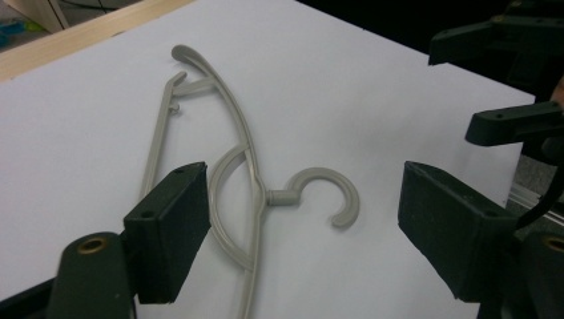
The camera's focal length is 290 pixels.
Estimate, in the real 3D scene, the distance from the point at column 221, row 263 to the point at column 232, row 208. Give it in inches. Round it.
A string stretched from the point at column 221, row 263 to the point at column 232, row 208 would measure 2 in.
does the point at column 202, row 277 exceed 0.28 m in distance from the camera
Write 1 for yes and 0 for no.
0
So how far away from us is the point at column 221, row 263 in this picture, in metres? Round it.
The point at column 221, row 263 appears at a camera distance of 0.22 m.
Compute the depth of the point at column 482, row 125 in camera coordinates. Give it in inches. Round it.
The point at column 482, row 125 sits 6 in from the camera.
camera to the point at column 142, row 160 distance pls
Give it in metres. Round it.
Measured from the camera, the point at column 142, row 160 is 0.27 m away.
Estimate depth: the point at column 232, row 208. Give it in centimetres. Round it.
Measured from the camera, the point at column 232, row 208 is 25 cm away.
